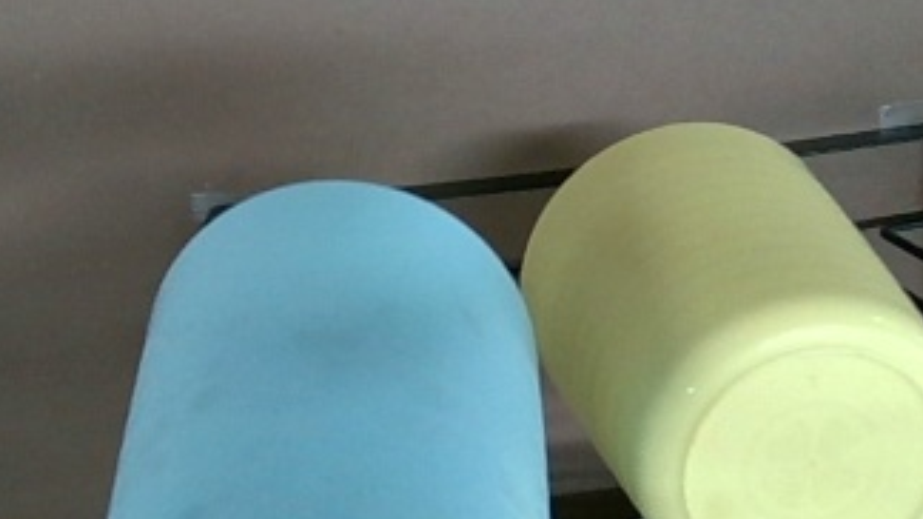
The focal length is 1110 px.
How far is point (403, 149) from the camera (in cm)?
33.0
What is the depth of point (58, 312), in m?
0.34
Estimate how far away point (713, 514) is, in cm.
18.3
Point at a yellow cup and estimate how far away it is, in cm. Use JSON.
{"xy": [747, 366], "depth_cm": 17.5}
